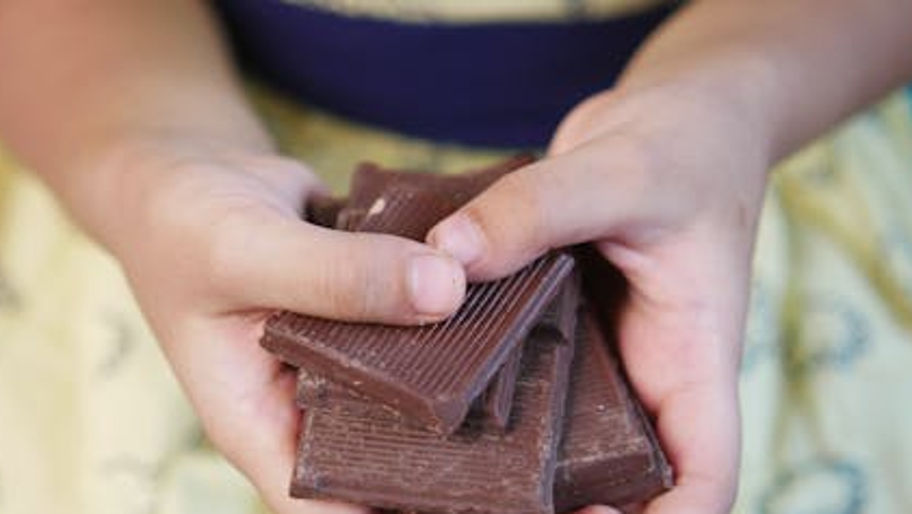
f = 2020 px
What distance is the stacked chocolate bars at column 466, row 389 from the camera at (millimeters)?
I'd estimate 327 mm.
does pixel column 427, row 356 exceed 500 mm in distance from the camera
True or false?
False.
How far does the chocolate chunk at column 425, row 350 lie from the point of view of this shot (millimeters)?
It's 337 mm away.
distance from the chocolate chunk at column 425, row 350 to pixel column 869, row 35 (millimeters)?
That's roughly 143 mm.
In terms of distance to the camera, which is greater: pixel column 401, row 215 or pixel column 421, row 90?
Looks like pixel column 421, row 90.
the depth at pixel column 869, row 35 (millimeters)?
Pixel column 869, row 35 sits about 422 mm away.
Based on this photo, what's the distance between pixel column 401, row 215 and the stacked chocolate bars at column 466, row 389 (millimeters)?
Close to 43 mm.
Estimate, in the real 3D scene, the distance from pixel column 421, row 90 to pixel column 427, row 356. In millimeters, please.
128 mm
